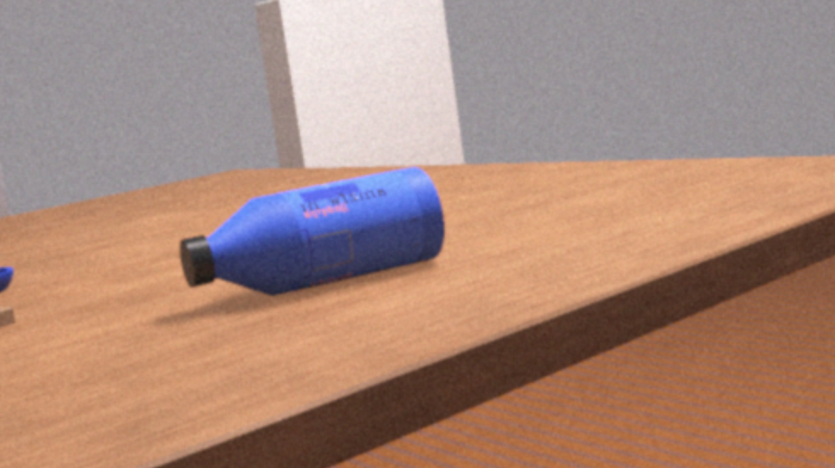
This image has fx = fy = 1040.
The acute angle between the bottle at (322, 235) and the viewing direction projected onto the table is 64°.
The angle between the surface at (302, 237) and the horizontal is 79°.
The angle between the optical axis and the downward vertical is 81°.
